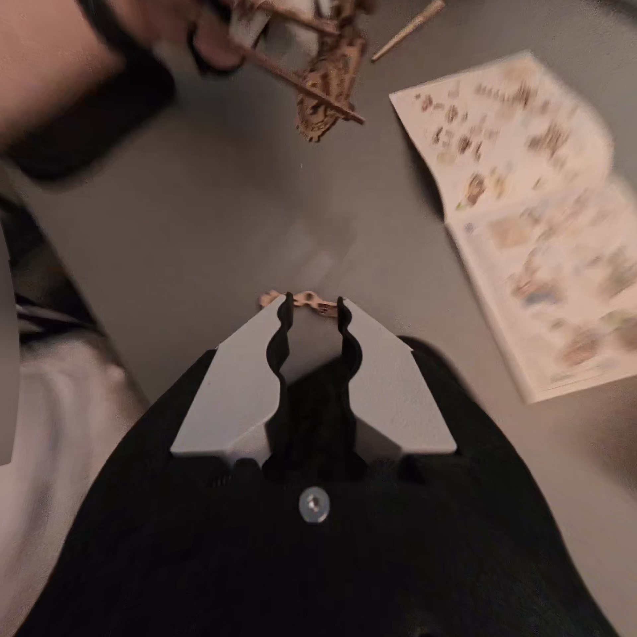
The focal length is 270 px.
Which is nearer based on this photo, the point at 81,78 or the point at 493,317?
the point at 493,317

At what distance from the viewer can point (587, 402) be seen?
0.186 metres

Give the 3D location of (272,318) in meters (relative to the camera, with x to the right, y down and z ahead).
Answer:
(-0.019, 0.000, 0.111)

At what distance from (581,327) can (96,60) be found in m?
0.458

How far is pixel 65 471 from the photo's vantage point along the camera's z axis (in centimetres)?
20.1

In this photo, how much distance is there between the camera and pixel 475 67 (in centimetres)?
26.3

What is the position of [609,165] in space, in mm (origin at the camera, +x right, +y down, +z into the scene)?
(240, -127, 221)

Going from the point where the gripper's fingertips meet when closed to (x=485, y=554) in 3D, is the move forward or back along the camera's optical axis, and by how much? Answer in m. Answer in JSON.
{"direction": "back", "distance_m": 0.109}

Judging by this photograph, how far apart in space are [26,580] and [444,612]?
0.941ft

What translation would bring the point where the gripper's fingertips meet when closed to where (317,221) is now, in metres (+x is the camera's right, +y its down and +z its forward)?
(0.001, -0.075, 0.088)

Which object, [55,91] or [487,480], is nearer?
[487,480]

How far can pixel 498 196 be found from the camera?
0.223m

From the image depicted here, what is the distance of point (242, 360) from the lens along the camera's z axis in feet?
0.293

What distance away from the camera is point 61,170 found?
266 mm

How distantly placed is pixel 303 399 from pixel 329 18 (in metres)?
0.221

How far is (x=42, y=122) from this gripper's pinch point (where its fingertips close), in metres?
0.351

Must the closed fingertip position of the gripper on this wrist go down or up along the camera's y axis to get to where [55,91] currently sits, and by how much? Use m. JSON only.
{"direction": "up", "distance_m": 0.197}

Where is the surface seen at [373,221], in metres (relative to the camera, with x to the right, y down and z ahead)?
(0.048, -0.085, 0.236)

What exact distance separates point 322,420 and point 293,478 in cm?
4.1

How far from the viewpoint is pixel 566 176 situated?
0.221 metres

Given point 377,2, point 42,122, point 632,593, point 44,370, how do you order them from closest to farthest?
point 632,593, point 44,370, point 42,122, point 377,2

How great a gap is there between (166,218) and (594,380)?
375 mm

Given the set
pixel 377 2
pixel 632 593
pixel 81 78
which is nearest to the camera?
pixel 632 593

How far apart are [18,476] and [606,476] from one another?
38.7cm

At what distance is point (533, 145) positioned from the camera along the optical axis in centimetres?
22.3

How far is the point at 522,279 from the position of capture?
21.0 cm

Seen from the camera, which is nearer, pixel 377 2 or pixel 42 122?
pixel 42 122
